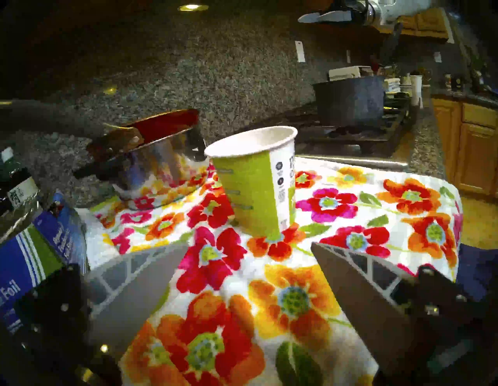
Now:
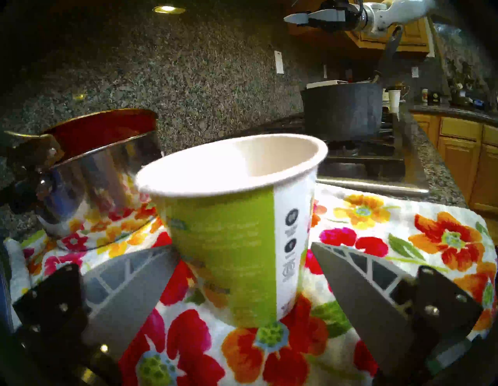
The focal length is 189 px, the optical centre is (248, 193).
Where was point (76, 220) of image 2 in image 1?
[145, 187]
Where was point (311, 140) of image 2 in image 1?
[292, 130]
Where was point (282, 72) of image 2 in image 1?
[303, 60]
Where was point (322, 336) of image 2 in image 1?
[302, 237]
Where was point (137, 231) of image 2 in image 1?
[189, 194]
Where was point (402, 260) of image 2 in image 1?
[364, 205]
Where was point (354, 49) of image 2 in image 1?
[375, 35]
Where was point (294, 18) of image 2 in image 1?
[307, 18]
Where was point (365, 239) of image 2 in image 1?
[343, 194]
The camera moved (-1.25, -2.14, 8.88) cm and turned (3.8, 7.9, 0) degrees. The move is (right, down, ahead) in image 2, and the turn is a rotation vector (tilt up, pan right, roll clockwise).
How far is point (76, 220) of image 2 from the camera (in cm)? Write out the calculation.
In image 1: (145, 187)
Lens distortion: too large to triangulate
Depth ≈ 16.9 cm
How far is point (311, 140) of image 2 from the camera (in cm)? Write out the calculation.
In image 1: (292, 130)
Lens distortion: small
Without the rotation = (292, 130) rotated by (-3.8, -7.9, 0) degrees = (265, 145)
Parallax in x = 265 - 311 = -46 px
Pixels from centre = 265 - 248 = 17 px
Depth = (focal length × move right - pixels from centre × move ahead) / parallax = (189 × (-1.25) - 17 × 8.88) / (-46) = (-236.25 - 150.96) / (-46) = -387.21 / (-46) = 8.4 cm
